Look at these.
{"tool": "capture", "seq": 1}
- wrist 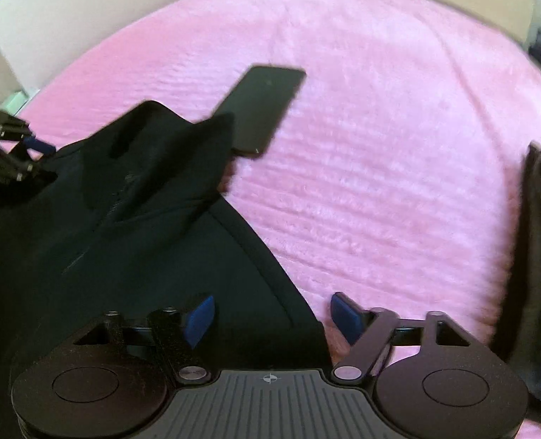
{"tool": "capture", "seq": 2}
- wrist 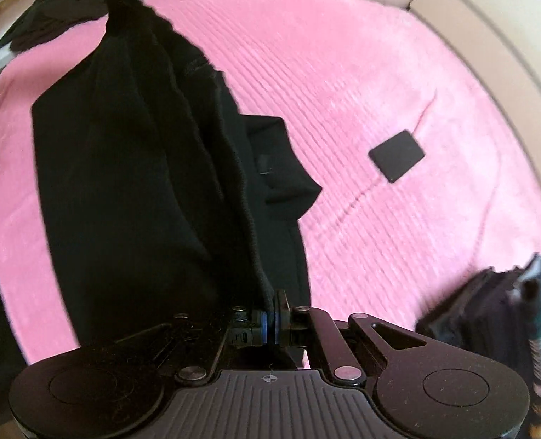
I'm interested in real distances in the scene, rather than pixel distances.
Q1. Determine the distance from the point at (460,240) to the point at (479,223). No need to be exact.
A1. ~104 millimetres

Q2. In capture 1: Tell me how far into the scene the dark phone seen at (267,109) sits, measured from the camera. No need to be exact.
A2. ~291 millimetres

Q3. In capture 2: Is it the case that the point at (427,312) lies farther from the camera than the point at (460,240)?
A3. No

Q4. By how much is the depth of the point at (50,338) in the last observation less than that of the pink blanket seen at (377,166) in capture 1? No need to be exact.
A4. 93 millimetres

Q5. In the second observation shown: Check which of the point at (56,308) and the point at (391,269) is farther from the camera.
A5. The point at (391,269)

